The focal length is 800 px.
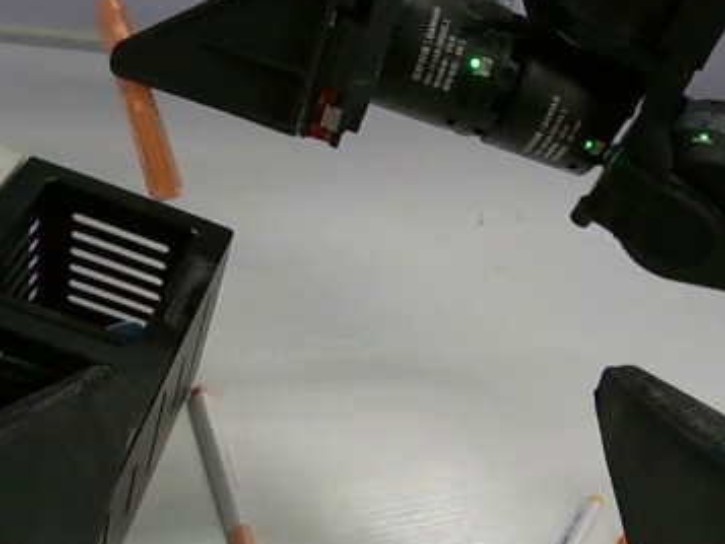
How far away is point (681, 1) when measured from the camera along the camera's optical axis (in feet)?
0.929

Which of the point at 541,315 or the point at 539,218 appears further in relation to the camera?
the point at 539,218

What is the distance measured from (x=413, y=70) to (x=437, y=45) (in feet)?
0.043

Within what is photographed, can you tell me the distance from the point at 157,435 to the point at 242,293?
17.7cm

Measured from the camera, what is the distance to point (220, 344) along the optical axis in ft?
1.683

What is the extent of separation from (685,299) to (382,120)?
317mm

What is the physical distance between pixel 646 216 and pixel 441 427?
0.253m

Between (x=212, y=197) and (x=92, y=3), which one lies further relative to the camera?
(x=92, y=3)

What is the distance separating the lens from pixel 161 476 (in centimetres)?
44.2

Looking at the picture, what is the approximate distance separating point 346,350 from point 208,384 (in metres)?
0.099

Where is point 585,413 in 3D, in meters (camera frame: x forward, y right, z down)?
(0.567, 0.162, 0.102)

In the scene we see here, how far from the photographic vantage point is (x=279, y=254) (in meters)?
0.582

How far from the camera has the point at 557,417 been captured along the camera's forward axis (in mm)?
556

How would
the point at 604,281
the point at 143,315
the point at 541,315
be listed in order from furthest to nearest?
the point at 604,281 > the point at 541,315 > the point at 143,315

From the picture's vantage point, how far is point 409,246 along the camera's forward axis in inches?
24.80

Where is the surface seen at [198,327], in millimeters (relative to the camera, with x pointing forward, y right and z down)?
(402, -82, 28)

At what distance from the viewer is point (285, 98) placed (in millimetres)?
316

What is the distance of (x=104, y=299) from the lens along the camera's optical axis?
0.440 meters

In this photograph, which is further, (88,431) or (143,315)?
(143,315)

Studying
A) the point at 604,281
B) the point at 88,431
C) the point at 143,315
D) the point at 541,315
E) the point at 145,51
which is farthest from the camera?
the point at 604,281

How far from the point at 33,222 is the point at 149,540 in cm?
17.4

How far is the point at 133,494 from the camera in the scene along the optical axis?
0.379 metres

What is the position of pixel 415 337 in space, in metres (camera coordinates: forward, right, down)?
(0.567, 0.038, 0.047)
